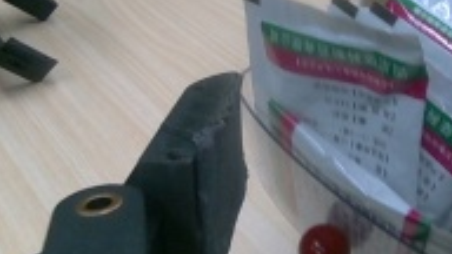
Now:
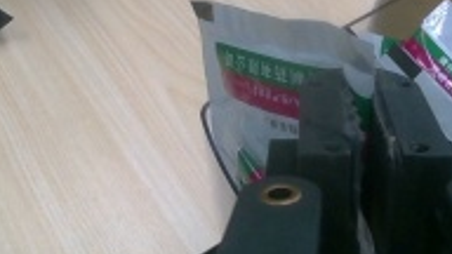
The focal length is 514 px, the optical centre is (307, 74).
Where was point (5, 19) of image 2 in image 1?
[52, 63]
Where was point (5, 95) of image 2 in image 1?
[63, 126]
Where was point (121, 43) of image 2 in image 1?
[153, 69]
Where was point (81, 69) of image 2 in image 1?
[123, 96]
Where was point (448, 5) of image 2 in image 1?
out of view
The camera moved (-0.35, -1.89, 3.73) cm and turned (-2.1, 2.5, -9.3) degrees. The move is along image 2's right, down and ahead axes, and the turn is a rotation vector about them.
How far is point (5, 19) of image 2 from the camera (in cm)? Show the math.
Same point in image 1: (52, 63)
Lens distortion: small
Without the rotation = (52, 63) rotated by (2.1, -2.5, 9.3) degrees = (30, 0)
Shift in x = 30 − 5 = 25 px
Pixels from centre = 30 − 307 = -277 px
Depth = (focal length × move right − pixels from centre × move ahead) ÷ shift = (514 × (-0.35) − (-277) × 3.73) ÷ 25 = (-179.9 − (-1033.21)) ÷ 25 = 853.31 ÷ 25 = 34.1 cm
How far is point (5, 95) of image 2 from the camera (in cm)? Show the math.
Same point in image 1: (63, 126)
Lens distortion: small
Without the rotation = (63, 126) rotated by (2.1, -2.5, 9.3) degrees = (32, 65)
Shift in y = 65 − 95 = -30 px
Pixels from centre = 65 − 74 = -9 px
Depth = (focal length × move down − pixels from centre × move ahead) ÷ shift = (514 × (-1.89) − (-9) × 3.73) ÷ (-30) = (-971.46 − (-33.57)) ÷ (-30) = -937.89 ÷ (-30) = 31.3 cm
